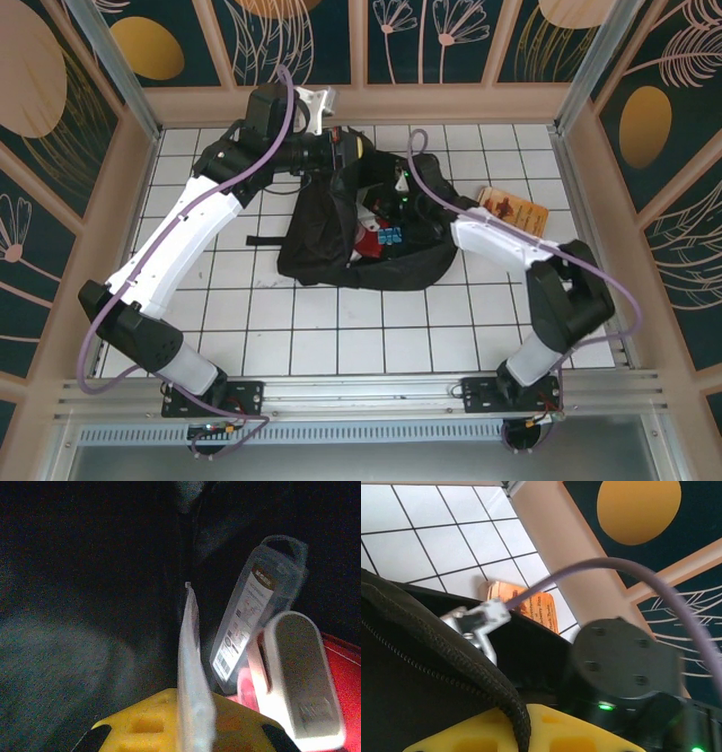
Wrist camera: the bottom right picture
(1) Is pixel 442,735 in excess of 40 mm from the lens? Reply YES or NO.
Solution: YES
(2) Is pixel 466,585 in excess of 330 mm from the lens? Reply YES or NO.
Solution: YES
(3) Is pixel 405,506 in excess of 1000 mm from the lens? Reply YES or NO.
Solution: NO
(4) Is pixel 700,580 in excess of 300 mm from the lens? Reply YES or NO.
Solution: YES
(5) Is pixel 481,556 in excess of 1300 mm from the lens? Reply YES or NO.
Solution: NO
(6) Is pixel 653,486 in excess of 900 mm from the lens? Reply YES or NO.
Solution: NO
